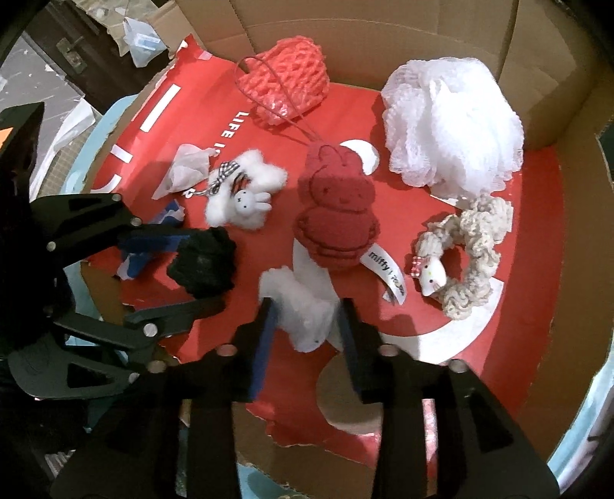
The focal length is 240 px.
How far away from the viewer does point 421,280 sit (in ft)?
0.366

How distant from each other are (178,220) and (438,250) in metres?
0.173

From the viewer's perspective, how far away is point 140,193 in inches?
6.94

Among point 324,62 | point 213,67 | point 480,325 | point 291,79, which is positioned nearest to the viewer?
point 480,325

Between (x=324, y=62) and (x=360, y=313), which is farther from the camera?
(x=324, y=62)

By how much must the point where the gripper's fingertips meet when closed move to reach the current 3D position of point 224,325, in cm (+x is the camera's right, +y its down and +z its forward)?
(-5.1, 1.4, 0.7)

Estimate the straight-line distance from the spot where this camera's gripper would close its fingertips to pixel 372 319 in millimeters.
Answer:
37

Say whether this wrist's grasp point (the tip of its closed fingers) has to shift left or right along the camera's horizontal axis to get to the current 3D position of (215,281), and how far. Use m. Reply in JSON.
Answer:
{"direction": "left", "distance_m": 0.051}

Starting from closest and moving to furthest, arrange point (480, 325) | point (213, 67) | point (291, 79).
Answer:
point (480, 325) < point (291, 79) < point (213, 67)

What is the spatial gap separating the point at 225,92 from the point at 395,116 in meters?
0.180

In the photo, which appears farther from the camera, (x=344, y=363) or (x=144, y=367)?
(x=344, y=363)

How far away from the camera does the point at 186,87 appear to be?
181mm

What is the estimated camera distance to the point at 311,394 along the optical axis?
11.4 cm

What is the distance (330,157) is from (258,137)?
0.283 feet

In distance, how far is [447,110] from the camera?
0.273ft

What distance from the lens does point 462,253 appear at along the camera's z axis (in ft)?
0.389

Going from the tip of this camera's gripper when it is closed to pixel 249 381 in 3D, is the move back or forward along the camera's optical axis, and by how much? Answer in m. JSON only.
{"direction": "back", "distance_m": 0.058}

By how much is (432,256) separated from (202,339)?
0.146 metres

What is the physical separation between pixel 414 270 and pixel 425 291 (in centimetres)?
1.3

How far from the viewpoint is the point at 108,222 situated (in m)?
0.110

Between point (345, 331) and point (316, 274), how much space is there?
0.041 meters

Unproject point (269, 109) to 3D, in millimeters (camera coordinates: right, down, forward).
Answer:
(-24, -92, 141)

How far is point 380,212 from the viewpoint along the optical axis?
0.450ft

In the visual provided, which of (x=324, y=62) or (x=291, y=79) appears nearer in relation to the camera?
(x=291, y=79)

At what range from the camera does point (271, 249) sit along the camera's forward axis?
0.475 feet

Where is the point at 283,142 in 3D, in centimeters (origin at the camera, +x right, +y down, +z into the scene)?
(-1.6, -7.7, 16.8)

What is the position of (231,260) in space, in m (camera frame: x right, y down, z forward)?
(-0.042, 0.009, 0.133)
